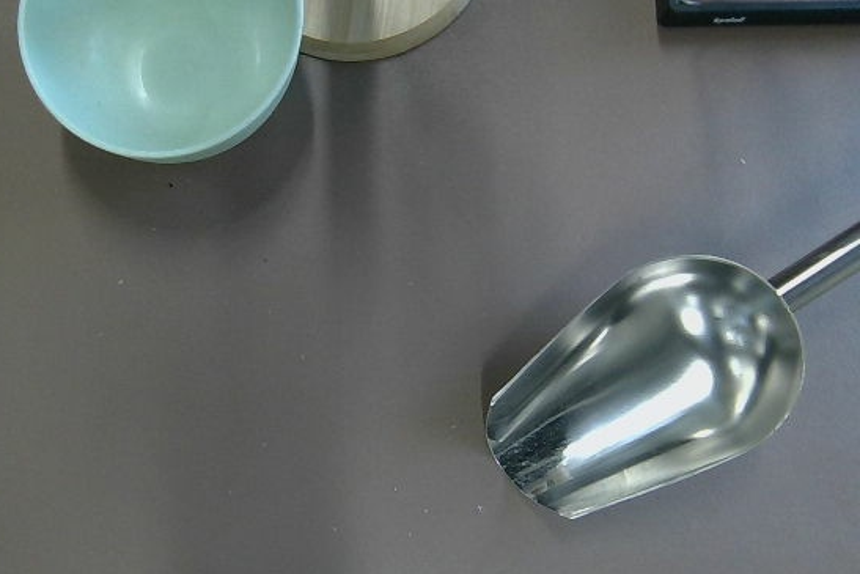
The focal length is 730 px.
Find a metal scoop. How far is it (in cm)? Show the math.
Position in the image: (646, 389)
Endpoints: (645, 266), (727, 462)
Size in the image = √((727 − 645)² + (462 − 266)²) = 212 px
Actual size ≈ 9.9 cm
Distance from the camera = focal length × actual size ÷ size in the image = 730 × 9.9 ÷ 212 = 34.1 cm
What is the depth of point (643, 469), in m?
0.350
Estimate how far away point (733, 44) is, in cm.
38.3
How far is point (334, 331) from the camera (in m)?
0.383
